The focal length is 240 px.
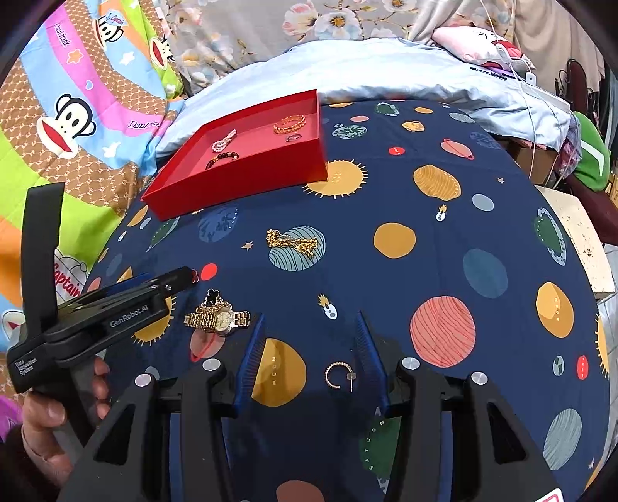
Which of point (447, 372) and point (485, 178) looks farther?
point (485, 178)

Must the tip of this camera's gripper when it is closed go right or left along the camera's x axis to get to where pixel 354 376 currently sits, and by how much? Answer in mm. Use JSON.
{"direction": "right", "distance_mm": 26}

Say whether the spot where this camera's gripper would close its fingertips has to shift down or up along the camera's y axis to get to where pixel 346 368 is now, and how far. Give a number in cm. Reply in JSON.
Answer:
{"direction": "down", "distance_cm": 3.1}

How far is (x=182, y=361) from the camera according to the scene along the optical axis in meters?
0.163

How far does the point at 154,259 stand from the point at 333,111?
37.3 cm

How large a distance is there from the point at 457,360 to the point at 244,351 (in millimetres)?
124

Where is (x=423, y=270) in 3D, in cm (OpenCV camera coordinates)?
(8.2, 0.8, 16.1)

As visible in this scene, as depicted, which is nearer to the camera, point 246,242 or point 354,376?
point 354,376

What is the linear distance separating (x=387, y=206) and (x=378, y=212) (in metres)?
0.012

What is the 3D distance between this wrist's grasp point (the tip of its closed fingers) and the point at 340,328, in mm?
31

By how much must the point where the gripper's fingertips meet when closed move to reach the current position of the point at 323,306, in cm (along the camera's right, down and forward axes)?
(0.8, -0.4, 3.6)

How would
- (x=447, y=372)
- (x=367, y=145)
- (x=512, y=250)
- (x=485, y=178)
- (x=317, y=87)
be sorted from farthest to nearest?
(x=317, y=87)
(x=367, y=145)
(x=485, y=178)
(x=512, y=250)
(x=447, y=372)

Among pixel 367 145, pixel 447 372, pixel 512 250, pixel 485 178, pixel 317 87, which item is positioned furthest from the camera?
pixel 317 87

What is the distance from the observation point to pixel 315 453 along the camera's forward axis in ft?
0.351

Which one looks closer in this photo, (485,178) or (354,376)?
(354,376)

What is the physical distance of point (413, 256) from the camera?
16.9 cm

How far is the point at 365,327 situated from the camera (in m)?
0.103

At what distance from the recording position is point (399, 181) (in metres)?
0.221

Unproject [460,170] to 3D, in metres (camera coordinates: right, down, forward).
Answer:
(0.166, -0.099, 0.214)

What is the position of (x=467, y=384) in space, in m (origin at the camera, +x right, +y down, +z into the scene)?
(0.055, 0.044, 0.062)

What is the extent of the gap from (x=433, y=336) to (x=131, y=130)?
81.0 cm

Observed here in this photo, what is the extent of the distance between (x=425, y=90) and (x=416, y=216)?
1.199ft

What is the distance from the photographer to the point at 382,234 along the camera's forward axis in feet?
0.618

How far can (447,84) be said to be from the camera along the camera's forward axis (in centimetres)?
33.5

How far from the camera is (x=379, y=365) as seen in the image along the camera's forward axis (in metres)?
0.078

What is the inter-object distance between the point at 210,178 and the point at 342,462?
280mm

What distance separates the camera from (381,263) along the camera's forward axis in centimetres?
17.3
